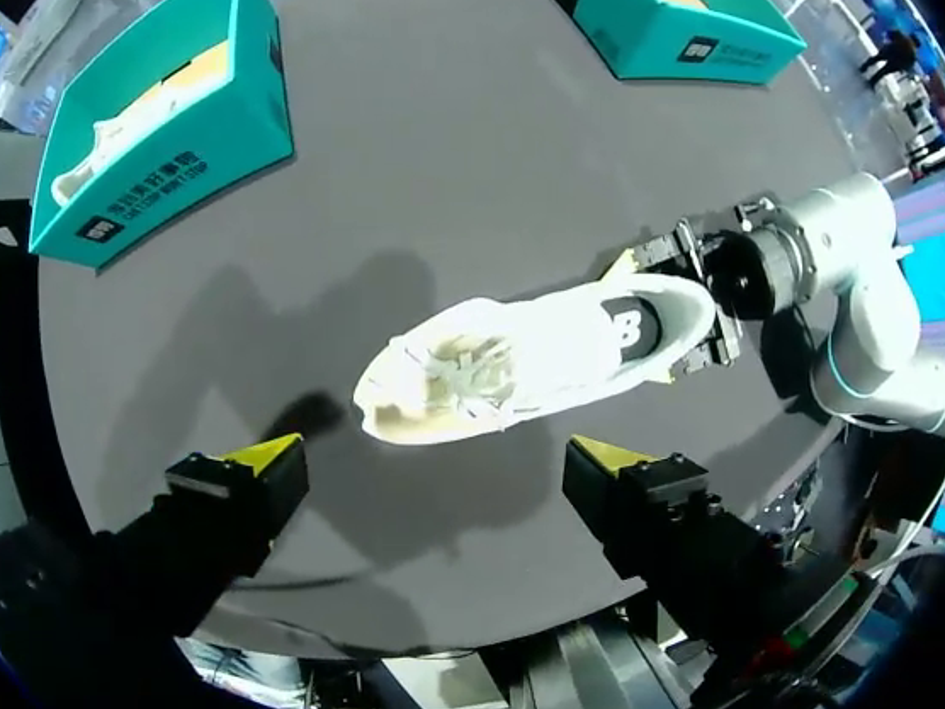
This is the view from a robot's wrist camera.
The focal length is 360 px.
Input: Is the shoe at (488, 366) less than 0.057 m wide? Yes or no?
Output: No.
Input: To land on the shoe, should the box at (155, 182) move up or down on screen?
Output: down
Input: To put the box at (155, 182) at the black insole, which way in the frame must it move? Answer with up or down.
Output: down
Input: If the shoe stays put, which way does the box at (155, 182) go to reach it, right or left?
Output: right
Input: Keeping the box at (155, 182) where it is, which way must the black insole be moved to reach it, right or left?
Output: left
